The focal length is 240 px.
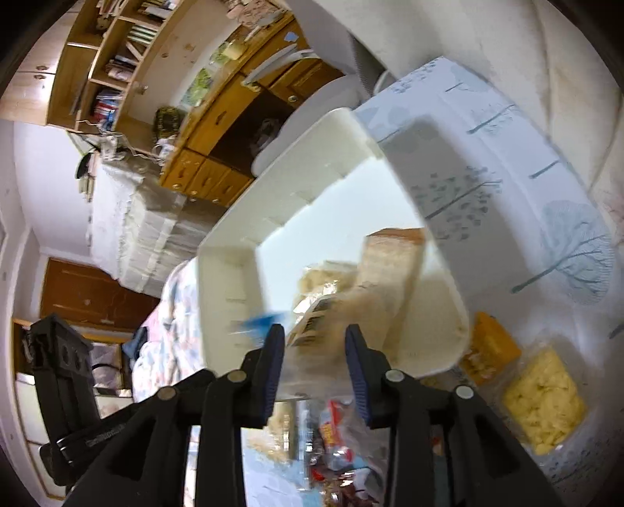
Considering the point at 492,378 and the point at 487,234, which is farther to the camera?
the point at 487,234

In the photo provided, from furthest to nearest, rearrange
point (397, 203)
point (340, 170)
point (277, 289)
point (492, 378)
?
point (277, 289), point (340, 170), point (397, 203), point (492, 378)

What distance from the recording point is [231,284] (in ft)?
1.261

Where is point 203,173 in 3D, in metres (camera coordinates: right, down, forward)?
(-0.628, -0.542, 1.185)

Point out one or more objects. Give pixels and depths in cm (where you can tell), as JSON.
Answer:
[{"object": "tray", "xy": [230, 304], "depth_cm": 36.7}, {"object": "yellow cracker pack", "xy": [542, 402]}, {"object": "orange pack", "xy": [491, 347], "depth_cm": 14.1}]

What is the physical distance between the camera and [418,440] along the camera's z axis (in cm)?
4.7

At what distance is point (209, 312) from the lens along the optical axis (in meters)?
0.335

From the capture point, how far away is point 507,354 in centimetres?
13.3

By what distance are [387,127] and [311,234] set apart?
0.588 ft

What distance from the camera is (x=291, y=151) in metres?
0.244

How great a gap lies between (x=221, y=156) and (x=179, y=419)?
1392 mm

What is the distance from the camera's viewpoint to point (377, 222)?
253 millimetres

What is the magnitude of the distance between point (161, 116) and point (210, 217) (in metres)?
0.814

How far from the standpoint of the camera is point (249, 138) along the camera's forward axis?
1.383 metres

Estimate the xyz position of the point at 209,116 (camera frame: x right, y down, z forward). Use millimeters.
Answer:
(-488, -707, 873)

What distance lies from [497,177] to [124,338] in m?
3.611

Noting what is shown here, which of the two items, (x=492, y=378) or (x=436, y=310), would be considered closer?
(x=492, y=378)

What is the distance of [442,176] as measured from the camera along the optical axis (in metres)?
0.209
